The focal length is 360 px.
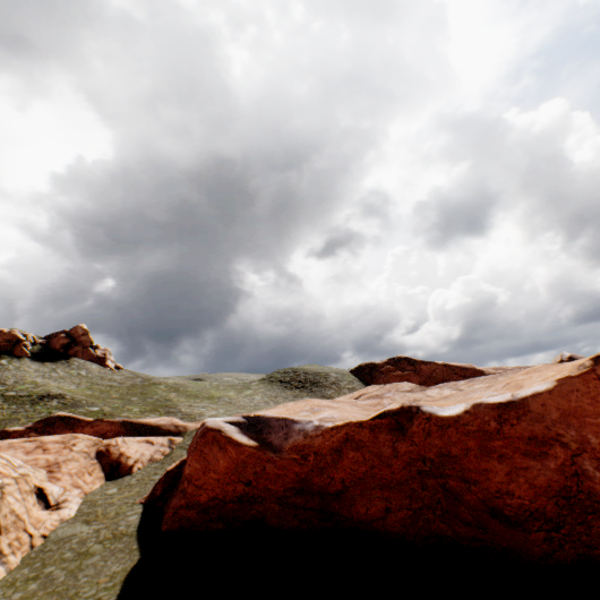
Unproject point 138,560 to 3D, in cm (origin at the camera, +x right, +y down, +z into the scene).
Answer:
(-730, 1193, 1807)

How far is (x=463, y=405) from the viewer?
15520 millimetres

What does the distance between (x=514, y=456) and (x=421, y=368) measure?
159 ft

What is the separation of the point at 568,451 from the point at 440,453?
16.2 ft

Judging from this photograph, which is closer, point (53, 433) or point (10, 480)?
point (10, 480)

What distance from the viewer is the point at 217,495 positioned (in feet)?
65.6

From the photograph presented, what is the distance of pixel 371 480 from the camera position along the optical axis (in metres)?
17.7

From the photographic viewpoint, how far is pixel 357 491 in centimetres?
1798

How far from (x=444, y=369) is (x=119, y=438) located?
160 feet

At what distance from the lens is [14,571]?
18014 millimetres

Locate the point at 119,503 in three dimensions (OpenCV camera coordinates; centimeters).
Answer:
(-1100, 1246, 2412)

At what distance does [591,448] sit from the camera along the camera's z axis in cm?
1404

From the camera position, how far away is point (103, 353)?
7409 centimetres

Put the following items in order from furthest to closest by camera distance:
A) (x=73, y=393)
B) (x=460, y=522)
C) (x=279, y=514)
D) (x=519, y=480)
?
(x=73, y=393)
(x=279, y=514)
(x=460, y=522)
(x=519, y=480)

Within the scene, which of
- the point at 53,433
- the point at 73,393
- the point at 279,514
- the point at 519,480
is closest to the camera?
the point at 519,480

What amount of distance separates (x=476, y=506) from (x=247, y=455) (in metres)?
10.9

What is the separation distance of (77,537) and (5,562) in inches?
117

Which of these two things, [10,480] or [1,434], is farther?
[1,434]

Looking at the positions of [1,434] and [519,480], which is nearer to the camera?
[519,480]

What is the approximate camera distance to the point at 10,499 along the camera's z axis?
65.4 feet

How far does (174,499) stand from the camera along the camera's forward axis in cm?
2169

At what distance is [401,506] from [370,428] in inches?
163

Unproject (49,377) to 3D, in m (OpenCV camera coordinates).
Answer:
(-38.28, 11.74, 59.66)
